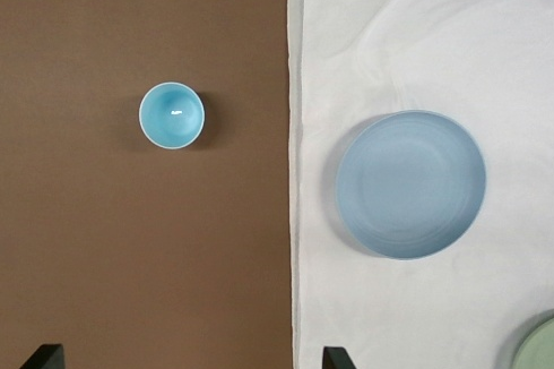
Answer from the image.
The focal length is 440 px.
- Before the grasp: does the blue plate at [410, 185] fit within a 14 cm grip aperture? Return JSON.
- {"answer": false}
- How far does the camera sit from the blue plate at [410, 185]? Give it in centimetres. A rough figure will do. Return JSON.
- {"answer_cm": 59}
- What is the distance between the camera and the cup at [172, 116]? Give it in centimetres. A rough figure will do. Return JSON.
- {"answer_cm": 58}
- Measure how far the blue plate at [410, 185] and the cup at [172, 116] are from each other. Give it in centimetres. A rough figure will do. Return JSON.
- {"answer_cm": 33}
